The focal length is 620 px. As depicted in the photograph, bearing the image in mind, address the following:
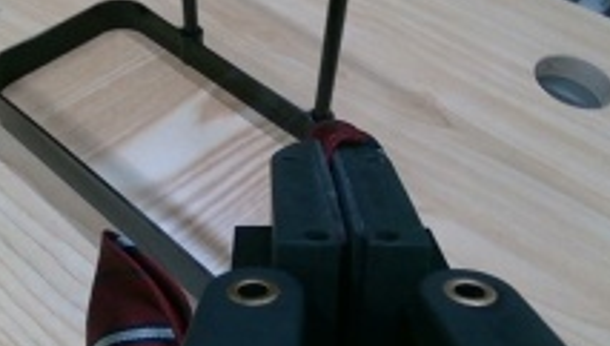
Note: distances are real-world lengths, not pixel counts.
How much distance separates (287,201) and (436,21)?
35.0 cm

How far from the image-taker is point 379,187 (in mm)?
96

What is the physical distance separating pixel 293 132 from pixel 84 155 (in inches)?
4.11

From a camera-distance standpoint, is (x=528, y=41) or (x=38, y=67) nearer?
(x=38, y=67)

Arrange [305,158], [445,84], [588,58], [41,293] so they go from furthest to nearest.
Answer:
[588,58] > [445,84] > [41,293] > [305,158]

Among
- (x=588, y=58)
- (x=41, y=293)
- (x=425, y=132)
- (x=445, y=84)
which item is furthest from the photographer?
(x=588, y=58)

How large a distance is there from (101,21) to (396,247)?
0.312 metres

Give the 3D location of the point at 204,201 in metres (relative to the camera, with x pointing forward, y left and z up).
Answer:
(0.289, 0.047, -0.013)

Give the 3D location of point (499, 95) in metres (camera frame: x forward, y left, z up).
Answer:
(0.374, -0.114, 0.046)

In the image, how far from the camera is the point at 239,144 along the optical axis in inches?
12.34

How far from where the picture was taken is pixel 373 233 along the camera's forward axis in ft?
0.272

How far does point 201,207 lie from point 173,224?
0.016 m

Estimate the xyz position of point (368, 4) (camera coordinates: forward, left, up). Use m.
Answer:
(0.419, -0.041, 0.113)

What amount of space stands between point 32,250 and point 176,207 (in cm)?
6.6

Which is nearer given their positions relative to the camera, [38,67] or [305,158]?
[305,158]

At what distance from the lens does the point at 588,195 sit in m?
0.330

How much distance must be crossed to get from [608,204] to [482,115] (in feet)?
0.265

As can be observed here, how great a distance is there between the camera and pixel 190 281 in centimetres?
25.6

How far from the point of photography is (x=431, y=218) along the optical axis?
308mm

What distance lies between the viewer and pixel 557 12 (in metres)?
0.437

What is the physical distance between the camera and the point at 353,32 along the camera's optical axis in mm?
397

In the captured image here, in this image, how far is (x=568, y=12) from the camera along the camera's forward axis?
43.9cm

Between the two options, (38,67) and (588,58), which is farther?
(588,58)
